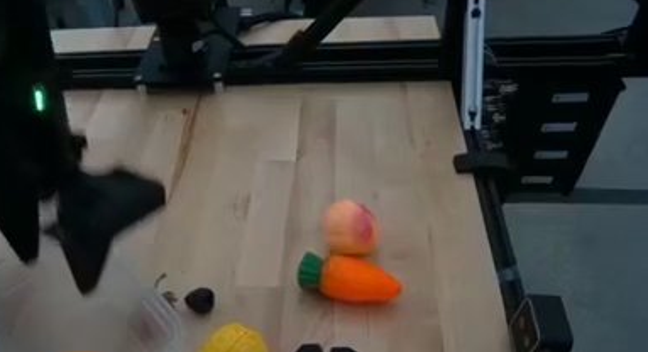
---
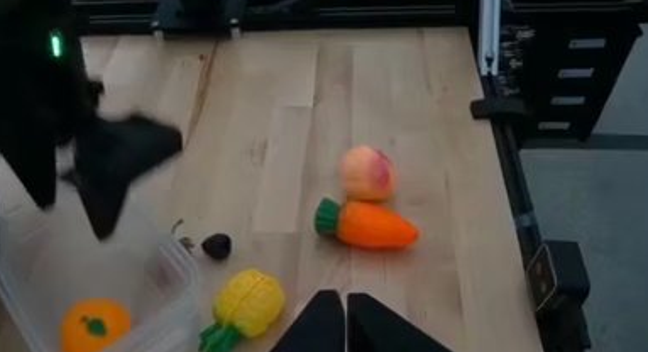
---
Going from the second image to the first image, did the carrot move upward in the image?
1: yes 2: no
2
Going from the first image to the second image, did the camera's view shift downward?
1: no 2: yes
2
